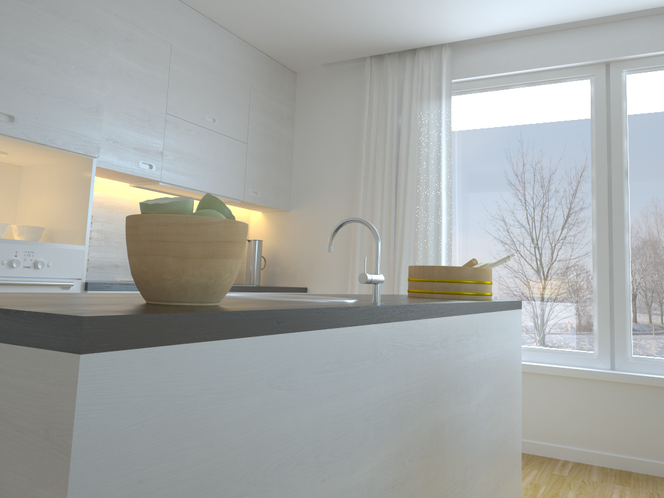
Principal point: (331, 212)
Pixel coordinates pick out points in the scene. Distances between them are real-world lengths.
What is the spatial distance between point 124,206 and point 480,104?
2514mm

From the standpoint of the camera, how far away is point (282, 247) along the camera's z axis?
4611 mm

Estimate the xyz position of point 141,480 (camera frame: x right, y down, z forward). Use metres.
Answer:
(-0.22, 0.31, 0.67)

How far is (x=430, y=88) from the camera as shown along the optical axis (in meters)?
4.08

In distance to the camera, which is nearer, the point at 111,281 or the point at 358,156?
the point at 111,281

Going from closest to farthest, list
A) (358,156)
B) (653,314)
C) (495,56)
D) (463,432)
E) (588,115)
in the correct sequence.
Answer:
(463,432)
(653,314)
(588,115)
(495,56)
(358,156)

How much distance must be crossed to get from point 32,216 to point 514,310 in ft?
7.95

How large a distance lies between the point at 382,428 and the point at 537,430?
268 cm

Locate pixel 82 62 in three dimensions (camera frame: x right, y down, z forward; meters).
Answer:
(-1.18, -0.71, 2.71)

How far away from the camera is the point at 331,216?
14.5 feet

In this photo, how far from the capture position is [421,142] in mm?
4054

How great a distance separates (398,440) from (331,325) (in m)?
0.45

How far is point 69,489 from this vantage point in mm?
591

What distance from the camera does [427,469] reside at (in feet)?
5.00

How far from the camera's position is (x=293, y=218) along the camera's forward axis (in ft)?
15.1

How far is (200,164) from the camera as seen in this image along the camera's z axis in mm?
3706

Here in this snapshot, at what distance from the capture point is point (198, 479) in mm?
758

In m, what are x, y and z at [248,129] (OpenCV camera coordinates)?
(-0.61, -0.61, 4.17)

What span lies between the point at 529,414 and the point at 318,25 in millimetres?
2851

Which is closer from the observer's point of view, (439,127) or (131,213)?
(131,213)

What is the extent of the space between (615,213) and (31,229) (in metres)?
3.28

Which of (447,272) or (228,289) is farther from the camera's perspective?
(447,272)

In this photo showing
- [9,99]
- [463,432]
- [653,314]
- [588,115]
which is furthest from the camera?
[588,115]
